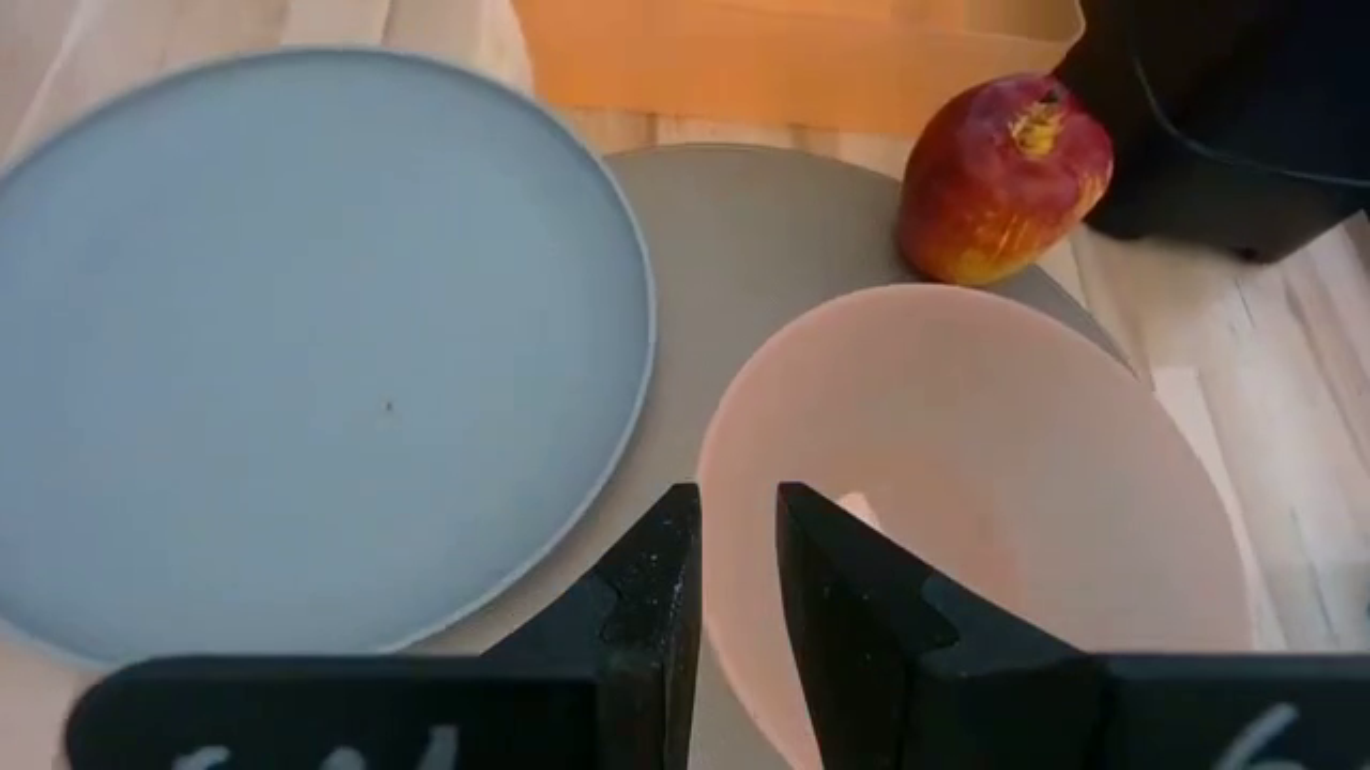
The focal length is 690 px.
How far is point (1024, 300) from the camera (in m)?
0.326
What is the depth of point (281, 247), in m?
0.282
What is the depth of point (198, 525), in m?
0.236
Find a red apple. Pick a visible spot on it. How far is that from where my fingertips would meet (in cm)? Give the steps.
Where the fingertips would meet: at (745, 506), depth ≈ 10.9 cm
Red apple: at (1011, 161), depth ≈ 25.4 cm
Ahead = object depth - fingertip depth = 25.4 - 10.9 = 14.5 cm
Right of the fingertips ≈ 11.3 cm
Down from the fingertips ≈ -10.3 cm
Total distance = sqrt(ahead^2 + right^2 + down^2) = sqrt(14.5^2 + 11.3^2 + (-10.3)^2) = 21.1 cm
